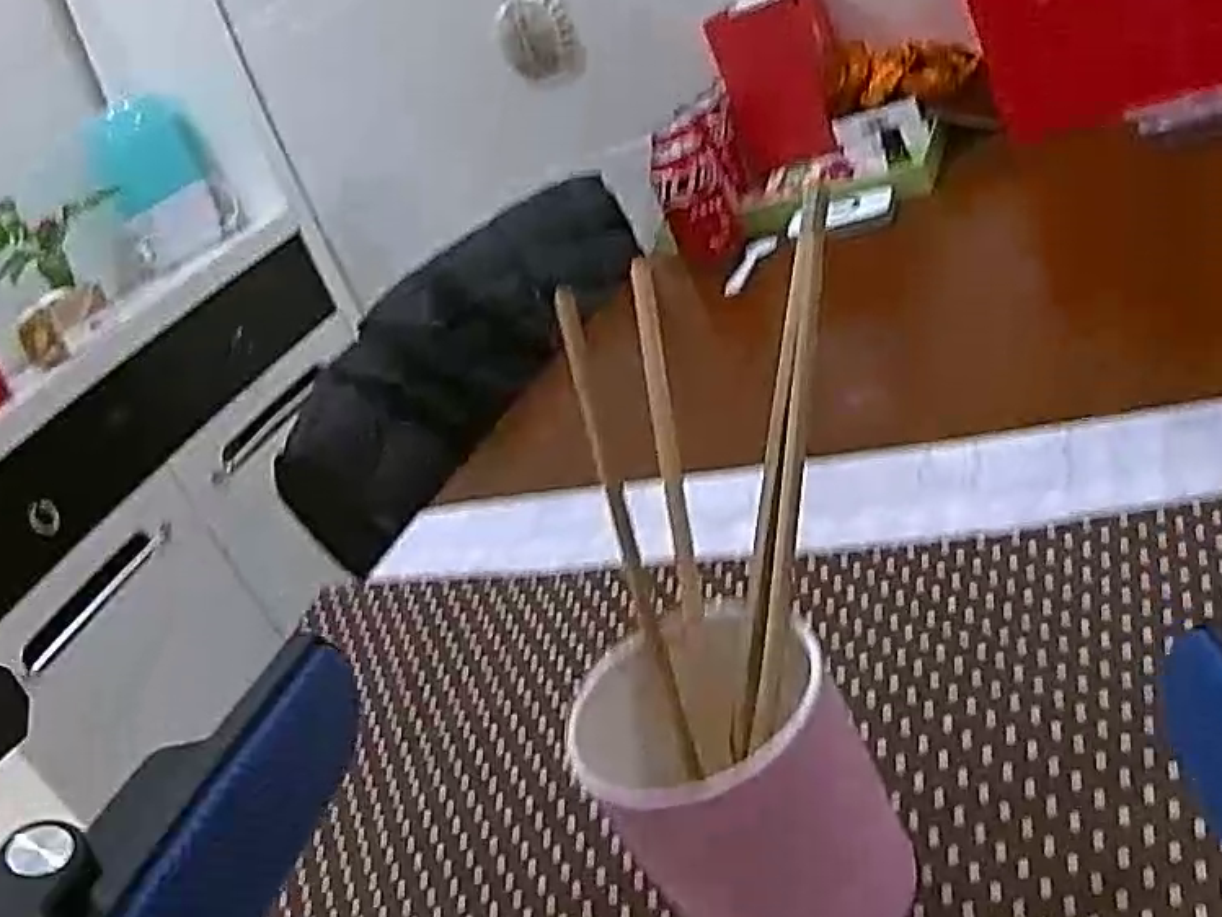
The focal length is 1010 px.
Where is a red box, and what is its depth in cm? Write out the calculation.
Pixel: (772, 70)
Edges: (724, 97), (832, 60)
Size in pixels = sqrt((832 - 724)^2 + (97 - 60)^2) = 114 px
Actual size: about 12.2 cm
Distance from the camera = focal length * actual size / size in pixels = 1010 * 12.2 / 114 = 108.1 cm
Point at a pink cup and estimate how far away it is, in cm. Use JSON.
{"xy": [756, 813], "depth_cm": 24.7}
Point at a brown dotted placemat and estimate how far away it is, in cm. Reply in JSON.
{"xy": [1056, 813], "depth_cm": 30.9}
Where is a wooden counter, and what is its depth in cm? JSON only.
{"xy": [1214, 274], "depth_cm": 59.2}
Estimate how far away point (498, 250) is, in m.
0.962
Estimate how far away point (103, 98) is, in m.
1.436
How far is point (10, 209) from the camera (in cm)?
116.0
